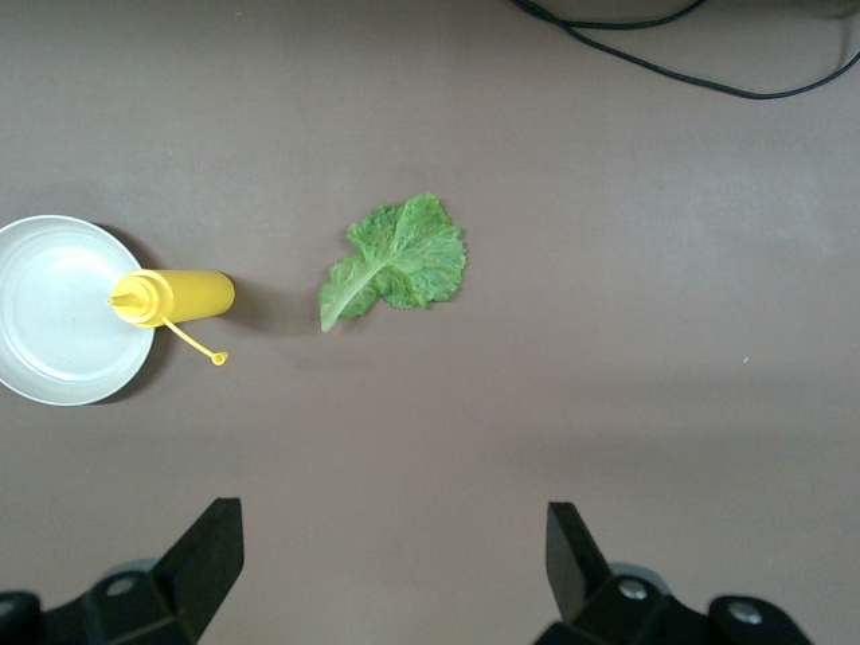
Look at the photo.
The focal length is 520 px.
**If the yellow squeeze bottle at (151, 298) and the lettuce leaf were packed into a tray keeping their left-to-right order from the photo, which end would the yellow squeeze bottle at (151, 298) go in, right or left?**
left

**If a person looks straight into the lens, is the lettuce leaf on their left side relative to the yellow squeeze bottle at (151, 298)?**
yes

